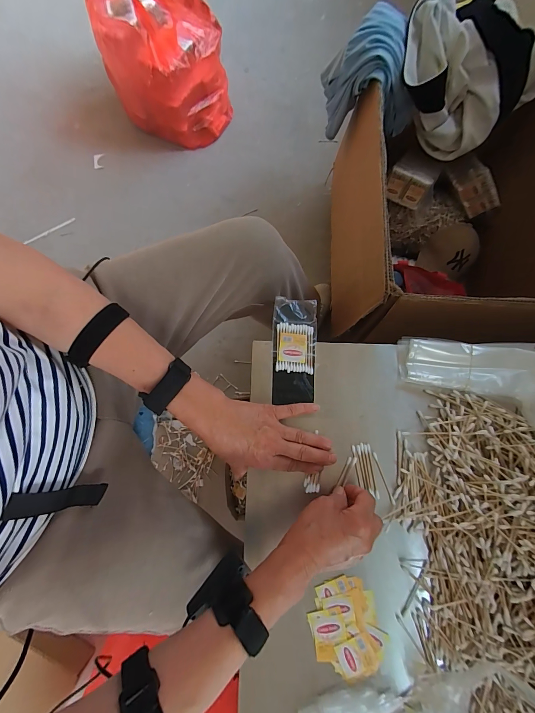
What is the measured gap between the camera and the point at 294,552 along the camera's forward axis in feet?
0.999

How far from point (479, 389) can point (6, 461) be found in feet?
1.753

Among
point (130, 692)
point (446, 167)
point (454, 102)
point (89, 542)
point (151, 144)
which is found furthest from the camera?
point (151, 144)

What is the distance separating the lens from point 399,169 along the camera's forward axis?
77.7 centimetres

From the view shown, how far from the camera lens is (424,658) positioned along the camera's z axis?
1.217 feet

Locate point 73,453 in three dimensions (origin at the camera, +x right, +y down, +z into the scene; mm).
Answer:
(-205, 102, 317)

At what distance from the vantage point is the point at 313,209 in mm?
1044

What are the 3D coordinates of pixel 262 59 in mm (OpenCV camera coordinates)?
(-19, -1124, 1141)

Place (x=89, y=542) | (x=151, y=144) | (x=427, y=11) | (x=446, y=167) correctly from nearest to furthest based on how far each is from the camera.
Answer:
(x=89, y=542) → (x=427, y=11) → (x=446, y=167) → (x=151, y=144)

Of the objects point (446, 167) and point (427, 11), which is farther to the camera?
point (446, 167)

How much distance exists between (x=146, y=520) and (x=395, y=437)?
35.3 cm

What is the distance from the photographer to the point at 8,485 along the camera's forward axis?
0.229 m

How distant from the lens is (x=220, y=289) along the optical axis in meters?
0.444

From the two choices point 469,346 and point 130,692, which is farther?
point 469,346

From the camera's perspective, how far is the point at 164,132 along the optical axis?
102.3cm

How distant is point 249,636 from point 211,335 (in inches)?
30.03

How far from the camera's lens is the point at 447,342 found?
436mm

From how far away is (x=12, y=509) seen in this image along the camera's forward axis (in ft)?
0.841

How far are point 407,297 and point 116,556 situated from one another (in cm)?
55.7

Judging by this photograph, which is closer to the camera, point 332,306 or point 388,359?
point 388,359

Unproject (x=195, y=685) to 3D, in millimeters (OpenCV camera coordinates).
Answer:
(-57, 257, 235)

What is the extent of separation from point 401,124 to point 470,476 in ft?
2.615

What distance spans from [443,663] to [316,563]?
238mm
